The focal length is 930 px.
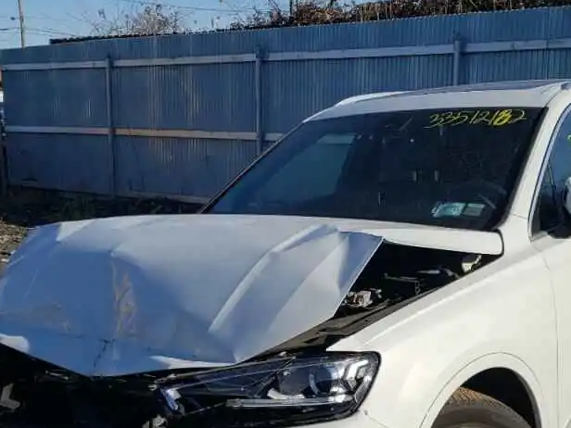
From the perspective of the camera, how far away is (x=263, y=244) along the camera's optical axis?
329 cm

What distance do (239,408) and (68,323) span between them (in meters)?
0.75

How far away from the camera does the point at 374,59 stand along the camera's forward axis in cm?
1243

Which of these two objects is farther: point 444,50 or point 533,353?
point 444,50

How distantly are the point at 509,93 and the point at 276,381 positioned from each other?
2.16 m

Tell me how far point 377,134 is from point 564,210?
3.39 feet

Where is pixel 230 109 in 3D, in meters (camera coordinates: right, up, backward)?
(-0.82, 1.55, -14.22)

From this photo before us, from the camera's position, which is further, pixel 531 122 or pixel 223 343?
pixel 531 122

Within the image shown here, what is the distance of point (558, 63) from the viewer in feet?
35.1

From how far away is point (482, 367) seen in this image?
9.75ft

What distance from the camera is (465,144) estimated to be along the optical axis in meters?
4.03

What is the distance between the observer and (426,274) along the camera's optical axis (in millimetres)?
3324

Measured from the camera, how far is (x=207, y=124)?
14.5 metres

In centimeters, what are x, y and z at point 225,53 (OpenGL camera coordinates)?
(-89, 239, -1425)

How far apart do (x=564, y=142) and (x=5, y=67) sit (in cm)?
1552

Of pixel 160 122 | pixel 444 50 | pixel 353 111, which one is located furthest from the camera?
pixel 160 122

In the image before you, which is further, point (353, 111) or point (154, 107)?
point (154, 107)

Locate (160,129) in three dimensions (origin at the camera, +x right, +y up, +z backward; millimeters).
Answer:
(-1994, 1347, -15191)

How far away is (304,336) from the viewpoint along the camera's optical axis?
9.31 ft

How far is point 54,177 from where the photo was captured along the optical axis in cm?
1728

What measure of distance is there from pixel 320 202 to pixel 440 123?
656 mm

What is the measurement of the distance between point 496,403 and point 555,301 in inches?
22.2

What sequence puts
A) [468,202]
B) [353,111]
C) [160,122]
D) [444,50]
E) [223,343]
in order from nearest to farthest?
[223,343] → [468,202] → [353,111] → [444,50] → [160,122]
